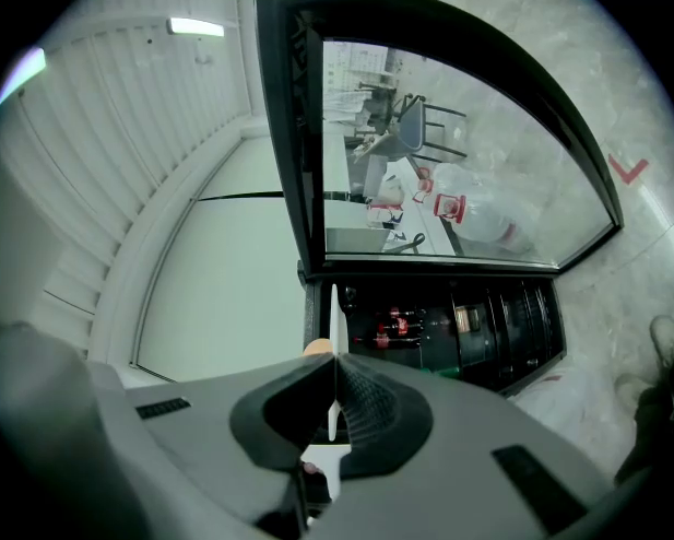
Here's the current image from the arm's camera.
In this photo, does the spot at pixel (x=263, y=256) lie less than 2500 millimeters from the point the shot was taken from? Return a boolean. true
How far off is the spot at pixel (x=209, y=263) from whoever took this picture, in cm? 111.3 centimeters
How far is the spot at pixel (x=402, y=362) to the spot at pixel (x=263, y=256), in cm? 113.7 centimeters
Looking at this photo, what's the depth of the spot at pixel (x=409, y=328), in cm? 54.4 centimeters
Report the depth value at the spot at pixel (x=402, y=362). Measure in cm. 54.1 centimeters
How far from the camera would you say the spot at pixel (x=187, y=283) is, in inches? 39.6 inches
